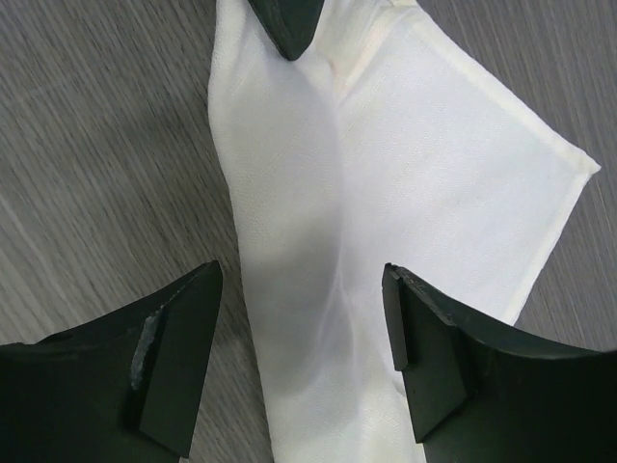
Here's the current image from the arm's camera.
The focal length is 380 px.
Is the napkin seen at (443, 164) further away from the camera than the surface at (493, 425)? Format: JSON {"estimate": true}
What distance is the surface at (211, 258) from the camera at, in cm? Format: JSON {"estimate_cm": 16.8}
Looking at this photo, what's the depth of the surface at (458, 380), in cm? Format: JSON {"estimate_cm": 8.1}
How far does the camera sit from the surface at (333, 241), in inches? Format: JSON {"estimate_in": 7.1}
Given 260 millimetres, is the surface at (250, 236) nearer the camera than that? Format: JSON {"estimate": true}
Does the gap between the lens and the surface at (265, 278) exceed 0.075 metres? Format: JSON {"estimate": true}
